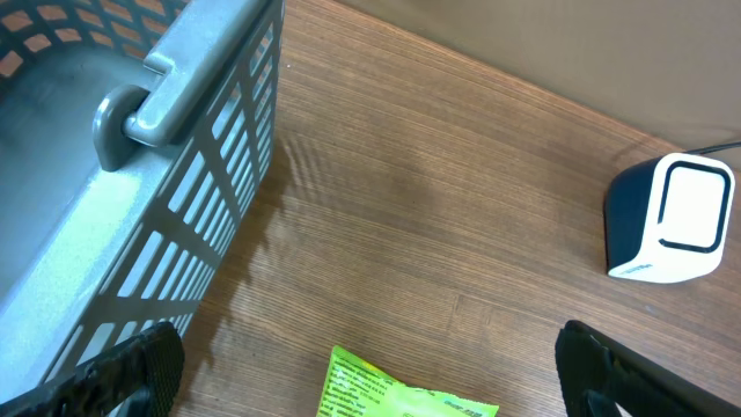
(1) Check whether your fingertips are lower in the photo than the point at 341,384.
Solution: No.
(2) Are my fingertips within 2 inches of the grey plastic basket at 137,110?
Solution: no
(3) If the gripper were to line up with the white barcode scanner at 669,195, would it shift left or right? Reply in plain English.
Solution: To line up with the white barcode scanner at 669,195, the gripper must shift right.
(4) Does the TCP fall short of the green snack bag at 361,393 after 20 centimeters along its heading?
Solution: no
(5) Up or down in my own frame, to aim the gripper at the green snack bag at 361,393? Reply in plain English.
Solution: In the gripper's own frame, the vertical direction toward the green snack bag at 361,393 is down.
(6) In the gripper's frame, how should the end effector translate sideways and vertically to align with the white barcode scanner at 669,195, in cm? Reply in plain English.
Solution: To center the white barcode scanner at 669,195 on the tool axis, the gripper moves 28.6 centimeters right and 7.3 centimeters down.
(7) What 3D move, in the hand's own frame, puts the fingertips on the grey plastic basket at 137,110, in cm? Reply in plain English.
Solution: The hand-frame displacement from the fingertips to the grey plastic basket at 137,110 is 7.4 centimeters left, 4.8 centimeters up and 4.9 centimeters forward.
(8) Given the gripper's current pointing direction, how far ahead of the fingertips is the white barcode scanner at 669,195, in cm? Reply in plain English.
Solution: Along where the gripper points, the separation between its tips and the white barcode scanner at 669,195 is 25.7 centimeters.
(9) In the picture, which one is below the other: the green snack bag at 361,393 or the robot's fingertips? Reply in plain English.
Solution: The green snack bag at 361,393 appears below the robot's fingertips in the picture.
